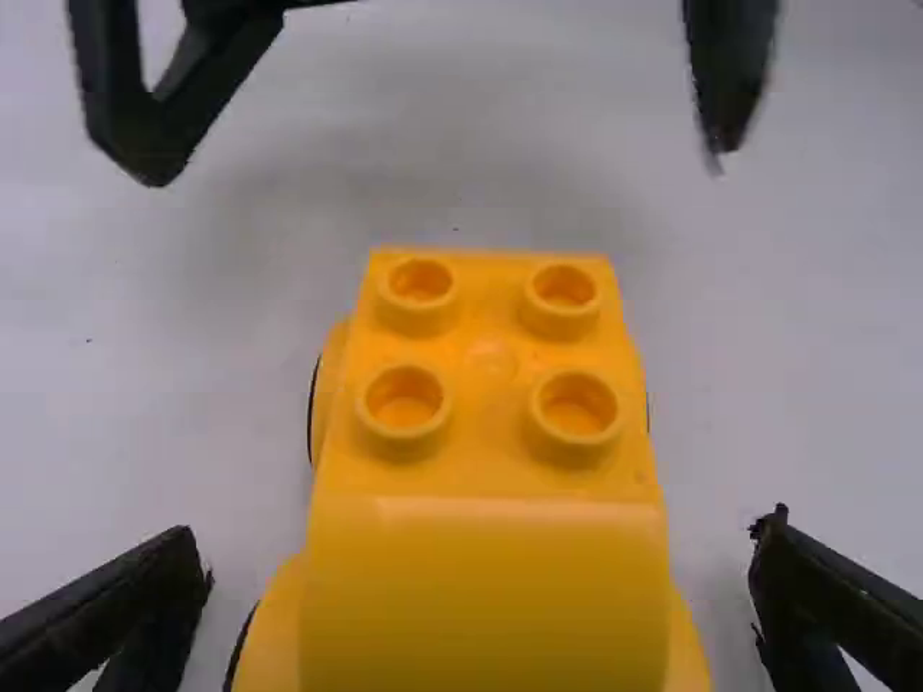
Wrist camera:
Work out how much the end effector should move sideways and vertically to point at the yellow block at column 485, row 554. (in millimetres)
1 millimetre to the right; 26 millimetres up
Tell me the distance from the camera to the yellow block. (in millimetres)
62 millimetres
